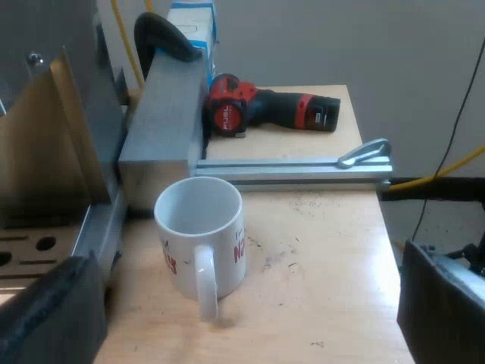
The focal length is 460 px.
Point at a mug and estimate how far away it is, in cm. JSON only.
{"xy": [201, 243], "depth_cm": 40.7}
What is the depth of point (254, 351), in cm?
42.3
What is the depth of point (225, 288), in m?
0.460
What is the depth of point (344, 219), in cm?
54.5
